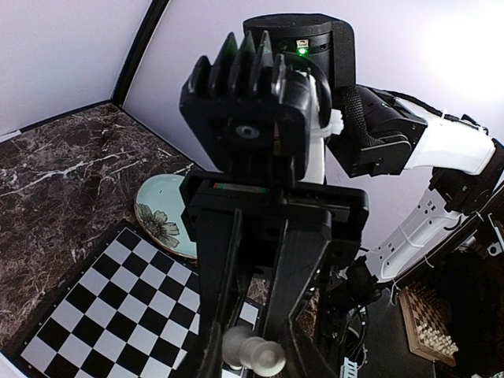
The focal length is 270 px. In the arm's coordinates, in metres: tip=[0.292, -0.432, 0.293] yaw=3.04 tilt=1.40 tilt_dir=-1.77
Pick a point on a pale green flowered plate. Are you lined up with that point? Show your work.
Pale green flowered plate: pixel (158, 201)
Where the gripper would land if lowered vertically: (243, 339)
Error right in the picture ≈ -0.042 m
Error up in the picture ≈ 0.345 m
Picture right, in the arm's axes = (cos(yaw), sin(yaw)) = (cos(3.04), sin(3.04)) = (-0.995, 0.101)
Picture up, in the arm's axes = (-sin(yaw), cos(yaw)) = (-0.101, -0.995)
Move = error right · picture right + error up · picture up = -0.042 · (-0.995, 0.101) + 0.345 · (-0.101, -0.995) = (0.007, -0.348) m
Target = tip + move = (0.292, -0.432) + (0.007, -0.348) = (0.299, -0.780) m
Distance to move = √(0.007² + (-0.348)²) = 0.348 m
Lined up (within 0.02 m)? 0.348 ≥ 0.02, so no
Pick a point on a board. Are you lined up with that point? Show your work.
Board: pixel (124, 322)
Where the gripper would land if lowered vertically: (243, 339)
Error right in the picture ≈ -0.030 m
Error up in the picture ≈ 0.097 m
Picture right, in the arm's axes = (cos(yaw), sin(yaw)) = (cos(3.04), sin(3.04)) = (-0.995, 0.101)
Picture up, in the arm's axes = (-sin(yaw), cos(yaw)) = (-0.101, -0.995)
Move = error right · picture right + error up · picture up = -0.030 · (-0.995, 0.101) + 0.097 · (-0.101, -0.995) = (0.020, -0.100) m
Target = tip + move = (0.292, -0.432) + (0.020, -0.100) = (0.312, -0.532) m
Distance to move = √(0.020² + (-0.100)²) = 0.102 m
Lined up (within 0.02 m)? 0.102 ≥ 0.02, so no
